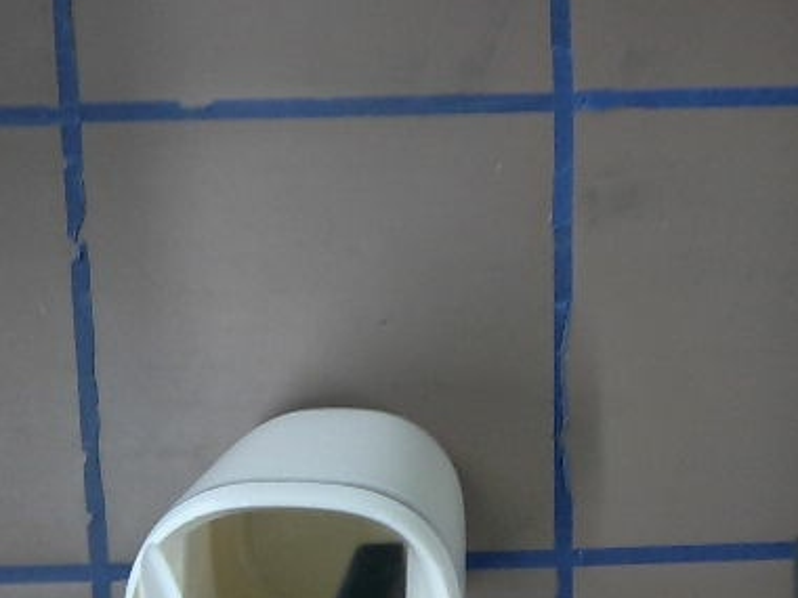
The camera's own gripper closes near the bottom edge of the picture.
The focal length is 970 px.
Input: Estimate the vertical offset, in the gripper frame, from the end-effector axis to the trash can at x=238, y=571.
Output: down by 14.4 cm
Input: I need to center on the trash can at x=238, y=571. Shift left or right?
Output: left
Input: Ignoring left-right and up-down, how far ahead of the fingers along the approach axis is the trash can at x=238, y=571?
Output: 32.3 cm
